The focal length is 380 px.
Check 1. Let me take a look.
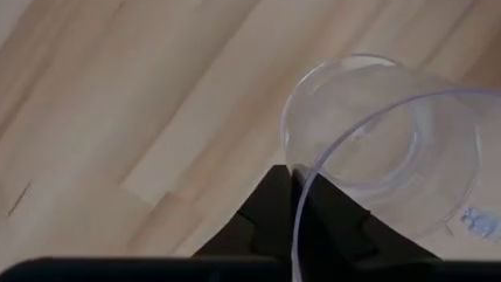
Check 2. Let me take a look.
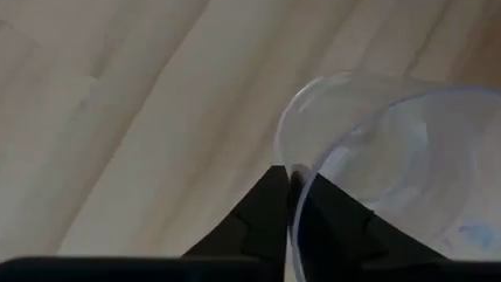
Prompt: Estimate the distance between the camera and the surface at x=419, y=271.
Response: Roughly 0.040 m

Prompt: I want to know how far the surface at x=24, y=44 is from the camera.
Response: Roughly 0.158 m

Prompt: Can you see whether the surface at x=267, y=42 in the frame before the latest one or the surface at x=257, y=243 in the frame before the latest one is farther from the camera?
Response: The surface at x=267, y=42 in the frame before the latest one

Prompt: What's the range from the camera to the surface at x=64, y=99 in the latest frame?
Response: Roughly 0.163 m

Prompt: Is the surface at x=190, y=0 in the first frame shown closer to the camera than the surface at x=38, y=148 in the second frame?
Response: No

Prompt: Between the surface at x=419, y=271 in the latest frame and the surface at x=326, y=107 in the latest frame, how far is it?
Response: Roughly 0.139 m

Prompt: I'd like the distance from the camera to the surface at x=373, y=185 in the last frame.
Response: Roughly 0.179 m

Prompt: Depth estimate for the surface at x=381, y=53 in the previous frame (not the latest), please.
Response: Roughly 0.208 m

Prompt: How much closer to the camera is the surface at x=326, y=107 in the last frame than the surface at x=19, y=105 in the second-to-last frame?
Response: 0.028 m

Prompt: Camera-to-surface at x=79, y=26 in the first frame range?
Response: Roughly 0.196 m

